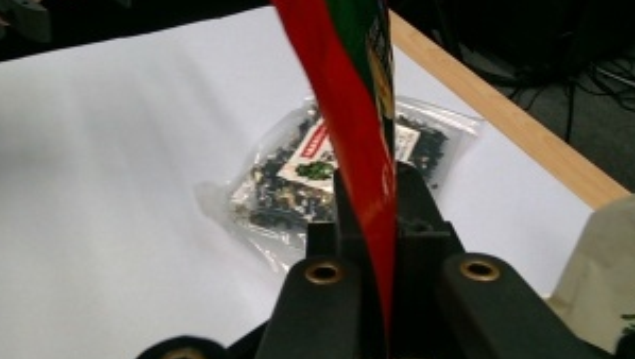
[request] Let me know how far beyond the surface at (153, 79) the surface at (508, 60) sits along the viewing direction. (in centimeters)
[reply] roughly 115.1 cm
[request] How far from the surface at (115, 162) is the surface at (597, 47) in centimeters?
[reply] roughly 178.8 cm
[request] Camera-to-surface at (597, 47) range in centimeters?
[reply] roughly 165.5 cm
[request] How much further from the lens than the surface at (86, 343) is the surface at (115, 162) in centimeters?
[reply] roughly 12.0 cm
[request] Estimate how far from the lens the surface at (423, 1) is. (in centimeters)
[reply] roughly 156.1 cm
